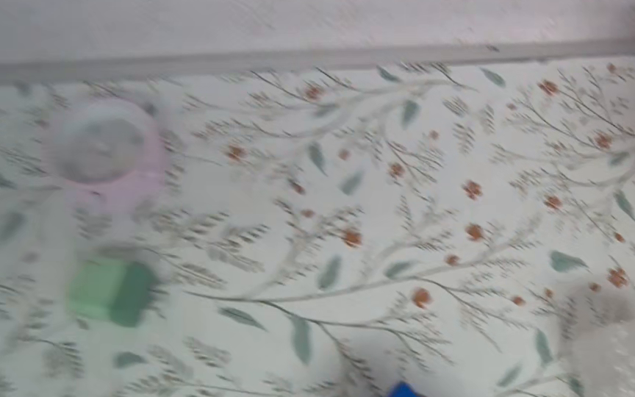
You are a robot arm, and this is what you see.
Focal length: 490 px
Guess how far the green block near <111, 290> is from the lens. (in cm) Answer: 37.5 centimeters
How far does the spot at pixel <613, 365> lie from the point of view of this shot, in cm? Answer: 30.4 centimeters
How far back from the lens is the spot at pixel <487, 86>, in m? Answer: 0.473 meters
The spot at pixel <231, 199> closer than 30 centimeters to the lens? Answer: Nope
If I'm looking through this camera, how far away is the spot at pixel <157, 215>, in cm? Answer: 43.1 centimeters
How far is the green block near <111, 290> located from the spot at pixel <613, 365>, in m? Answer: 0.353 meters
